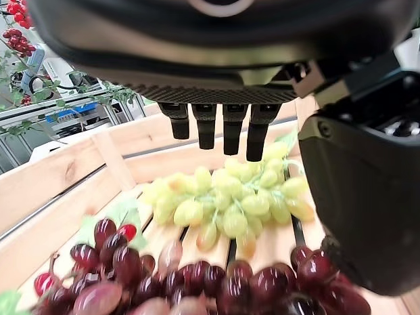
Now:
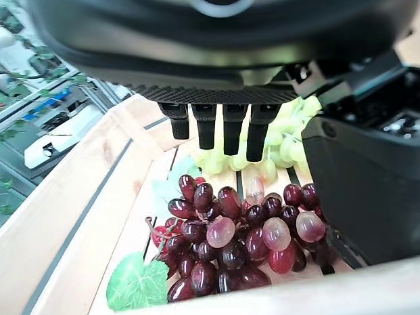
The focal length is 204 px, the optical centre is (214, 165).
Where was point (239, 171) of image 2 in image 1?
[187, 227]
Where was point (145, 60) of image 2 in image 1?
on the gripper
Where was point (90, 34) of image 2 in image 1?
on the gripper
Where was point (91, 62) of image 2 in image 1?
on the gripper
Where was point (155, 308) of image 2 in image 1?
out of view
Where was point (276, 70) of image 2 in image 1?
on the gripper
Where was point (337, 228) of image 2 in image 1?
on the gripper
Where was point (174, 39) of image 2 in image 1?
on the gripper
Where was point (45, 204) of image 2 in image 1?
out of view
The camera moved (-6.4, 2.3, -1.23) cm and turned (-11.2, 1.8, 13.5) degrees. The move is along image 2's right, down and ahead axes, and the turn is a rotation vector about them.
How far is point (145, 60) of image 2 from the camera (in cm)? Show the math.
Same point in image 1: it moves with the camera, so can't triangulate
Depth by eye ≈ 5.3 cm
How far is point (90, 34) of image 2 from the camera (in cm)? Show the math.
Same point in image 1: it moves with the camera, so can't triangulate
Depth by eye ≈ 4.7 cm
